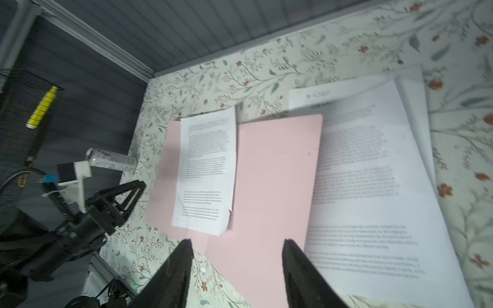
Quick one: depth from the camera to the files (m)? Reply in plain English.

The camera is separated from the files by 0.471 m.

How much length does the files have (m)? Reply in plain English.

End to end, the files span about 0.308 m.

